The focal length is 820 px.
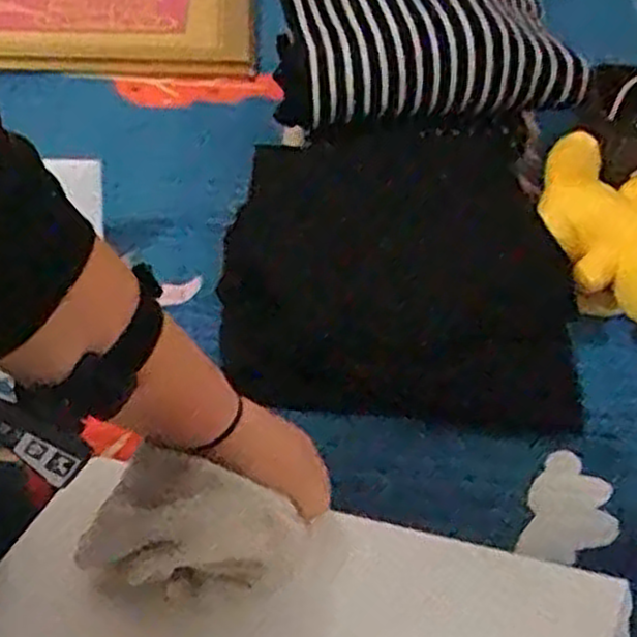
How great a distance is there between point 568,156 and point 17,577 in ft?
1.93

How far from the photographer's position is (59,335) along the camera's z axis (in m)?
0.40

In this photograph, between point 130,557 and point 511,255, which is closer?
point 130,557

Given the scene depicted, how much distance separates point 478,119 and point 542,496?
35.6 centimetres

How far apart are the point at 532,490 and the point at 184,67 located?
65.7 centimetres

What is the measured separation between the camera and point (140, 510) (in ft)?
1.51

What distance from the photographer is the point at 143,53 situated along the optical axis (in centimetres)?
104.8

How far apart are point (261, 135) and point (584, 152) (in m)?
0.35

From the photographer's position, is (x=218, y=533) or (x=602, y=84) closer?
(x=218, y=533)

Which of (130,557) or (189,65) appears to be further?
(189,65)

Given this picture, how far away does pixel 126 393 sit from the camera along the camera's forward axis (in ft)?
1.36

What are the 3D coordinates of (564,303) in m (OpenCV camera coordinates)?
(0.220, -0.012, 0.766)

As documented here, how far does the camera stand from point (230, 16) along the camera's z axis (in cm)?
114.1

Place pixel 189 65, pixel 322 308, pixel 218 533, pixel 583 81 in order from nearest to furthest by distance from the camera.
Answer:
pixel 218 533 < pixel 583 81 < pixel 322 308 < pixel 189 65

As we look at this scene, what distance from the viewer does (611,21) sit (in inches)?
48.67

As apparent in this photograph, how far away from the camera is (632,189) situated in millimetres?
761

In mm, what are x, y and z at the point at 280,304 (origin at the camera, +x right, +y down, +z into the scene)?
(-43, -14, 916)

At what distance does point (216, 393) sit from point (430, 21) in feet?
1.62

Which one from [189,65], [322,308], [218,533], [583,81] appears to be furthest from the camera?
[189,65]

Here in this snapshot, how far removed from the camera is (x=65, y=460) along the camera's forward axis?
427 millimetres

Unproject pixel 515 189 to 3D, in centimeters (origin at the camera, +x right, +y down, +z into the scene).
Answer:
(17.9, -11.7, 78.4)

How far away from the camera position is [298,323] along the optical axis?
900mm

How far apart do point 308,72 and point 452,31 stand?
0.454 ft
